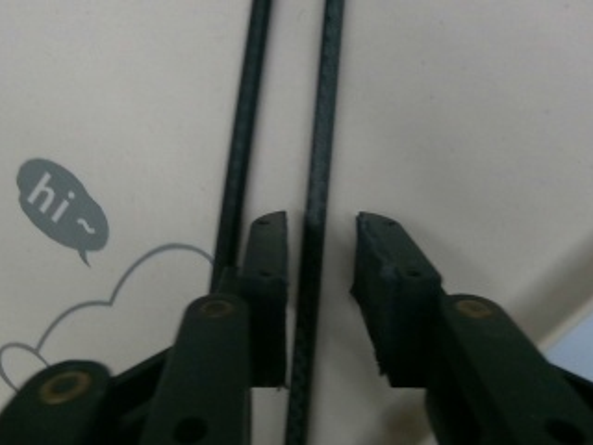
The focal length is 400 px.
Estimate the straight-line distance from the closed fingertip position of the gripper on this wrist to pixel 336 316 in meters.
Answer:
0.020

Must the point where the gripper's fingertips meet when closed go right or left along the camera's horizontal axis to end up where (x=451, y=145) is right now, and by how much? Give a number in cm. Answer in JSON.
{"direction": "right", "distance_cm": 3.4}

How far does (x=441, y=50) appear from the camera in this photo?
105 millimetres

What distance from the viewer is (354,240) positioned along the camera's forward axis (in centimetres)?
11.1

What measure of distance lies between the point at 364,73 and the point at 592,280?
0.269 ft

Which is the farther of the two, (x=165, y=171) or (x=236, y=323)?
(x=165, y=171)

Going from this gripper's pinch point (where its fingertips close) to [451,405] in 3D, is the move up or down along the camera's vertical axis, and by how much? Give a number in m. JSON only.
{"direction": "down", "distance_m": 0.023}

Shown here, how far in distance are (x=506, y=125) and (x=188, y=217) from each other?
0.291 ft

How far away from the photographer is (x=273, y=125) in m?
0.109

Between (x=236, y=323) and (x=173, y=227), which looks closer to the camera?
(x=236, y=323)

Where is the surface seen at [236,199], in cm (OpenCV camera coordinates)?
(-1.7, -0.6, 11.0)

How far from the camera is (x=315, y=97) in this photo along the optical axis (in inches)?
4.23

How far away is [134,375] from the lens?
65 mm

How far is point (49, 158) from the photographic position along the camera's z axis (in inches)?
4.43

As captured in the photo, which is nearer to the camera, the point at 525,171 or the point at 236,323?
the point at 236,323

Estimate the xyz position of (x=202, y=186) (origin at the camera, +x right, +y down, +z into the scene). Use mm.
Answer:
(-26, -10, 111)

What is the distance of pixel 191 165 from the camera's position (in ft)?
0.364

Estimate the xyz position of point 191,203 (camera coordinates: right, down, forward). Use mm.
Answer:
(-29, -5, 112)

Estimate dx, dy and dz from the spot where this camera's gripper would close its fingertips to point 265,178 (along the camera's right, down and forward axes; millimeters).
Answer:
(-15, -18, -2)

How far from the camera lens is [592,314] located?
4.40 inches

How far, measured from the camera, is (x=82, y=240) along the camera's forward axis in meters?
0.114

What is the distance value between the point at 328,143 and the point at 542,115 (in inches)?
2.19

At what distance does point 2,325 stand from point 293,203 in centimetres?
9.4

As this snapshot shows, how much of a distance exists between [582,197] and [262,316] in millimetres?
91
